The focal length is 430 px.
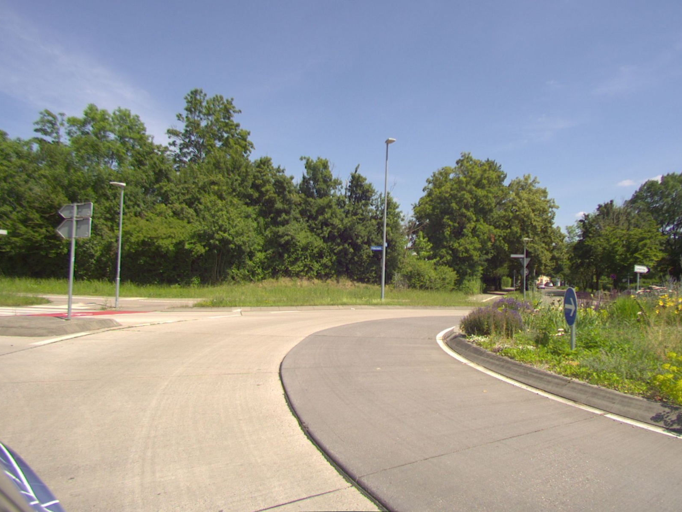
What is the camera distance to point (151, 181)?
32715mm

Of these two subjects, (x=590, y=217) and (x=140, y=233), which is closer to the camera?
(x=140, y=233)

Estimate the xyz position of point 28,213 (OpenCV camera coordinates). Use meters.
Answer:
(-21.42, -2.82, 29.80)

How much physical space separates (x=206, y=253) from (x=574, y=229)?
6275cm

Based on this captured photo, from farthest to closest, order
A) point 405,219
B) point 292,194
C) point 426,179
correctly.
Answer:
point 426,179 > point 405,219 > point 292,194

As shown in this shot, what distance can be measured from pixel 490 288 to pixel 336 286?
38335mm

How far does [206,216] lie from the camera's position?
29422 mm

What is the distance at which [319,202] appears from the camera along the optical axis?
33.3 meters

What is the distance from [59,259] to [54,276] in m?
1.73

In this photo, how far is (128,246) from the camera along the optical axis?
27.3m

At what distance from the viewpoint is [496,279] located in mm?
65783

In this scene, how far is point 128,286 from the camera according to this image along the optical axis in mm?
26408

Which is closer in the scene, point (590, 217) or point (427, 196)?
point (427, 196)

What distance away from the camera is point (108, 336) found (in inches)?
382

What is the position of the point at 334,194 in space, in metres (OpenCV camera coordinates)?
(-0.49, -4.71, 33.59)

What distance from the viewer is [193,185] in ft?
113

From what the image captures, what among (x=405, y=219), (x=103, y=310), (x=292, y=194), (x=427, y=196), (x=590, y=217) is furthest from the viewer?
(x=590, y=217)

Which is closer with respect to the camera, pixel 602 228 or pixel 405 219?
pixel 405 219

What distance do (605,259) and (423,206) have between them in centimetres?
2335

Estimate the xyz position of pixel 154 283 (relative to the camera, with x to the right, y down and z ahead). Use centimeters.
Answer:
(-1262, 179, 2917)

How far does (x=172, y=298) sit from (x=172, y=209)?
29.2 feet

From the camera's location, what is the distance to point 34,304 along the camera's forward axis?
1929 cm

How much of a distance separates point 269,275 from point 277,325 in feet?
62.4
